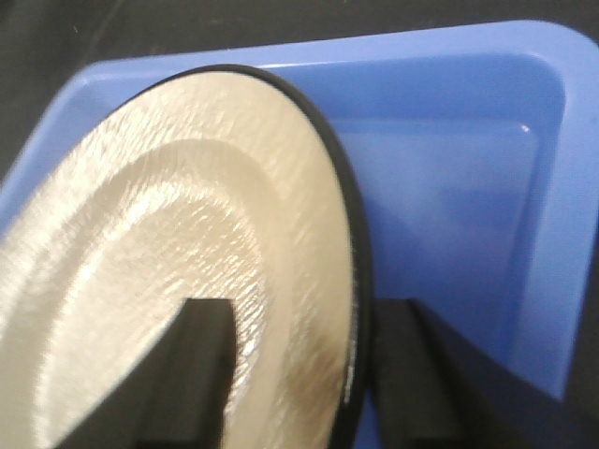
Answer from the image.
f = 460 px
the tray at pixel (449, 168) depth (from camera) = 20 cm
